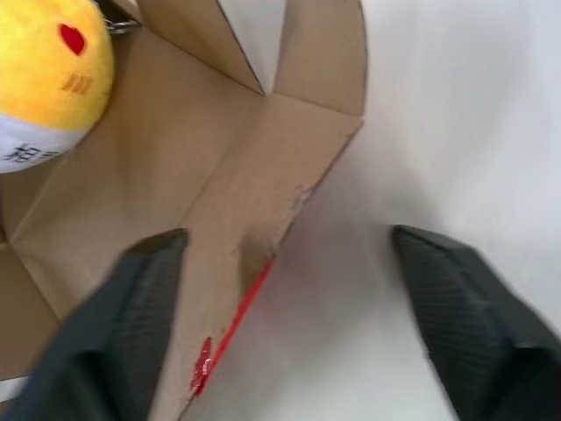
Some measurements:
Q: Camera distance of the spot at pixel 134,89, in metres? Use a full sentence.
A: The spot at pixel 134,89 is at a depth of 0.169 metres.
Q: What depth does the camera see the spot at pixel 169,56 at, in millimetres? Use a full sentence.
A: The camera is separated from the spot at pixel 169,56 by 163 millimetres.
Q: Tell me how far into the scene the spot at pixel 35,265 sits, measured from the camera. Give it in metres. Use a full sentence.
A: The depth of the spot at pixel 35,265 is 0.172 metres.
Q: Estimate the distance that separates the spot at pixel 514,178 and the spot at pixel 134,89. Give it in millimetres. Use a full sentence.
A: The Euclidean distance from the spot at pixel 514,178 to the spot at pixel 134,89 measures 163 millimetres.
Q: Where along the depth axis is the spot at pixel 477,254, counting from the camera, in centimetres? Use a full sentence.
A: Measured from the camera, the spot at pixel 477,254 is 7.3 centimetres away.
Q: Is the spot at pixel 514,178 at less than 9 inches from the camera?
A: yes
